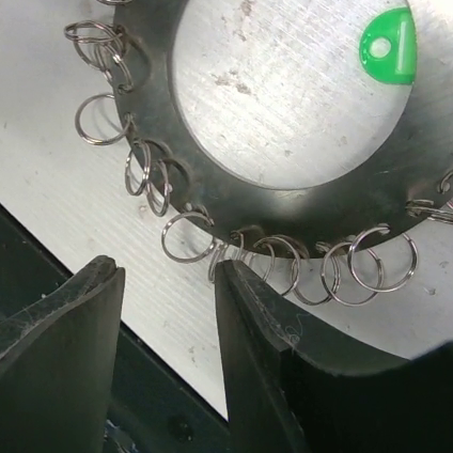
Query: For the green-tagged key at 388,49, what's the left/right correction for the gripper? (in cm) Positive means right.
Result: +7.0
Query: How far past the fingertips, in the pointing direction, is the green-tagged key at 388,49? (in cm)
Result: 4.8
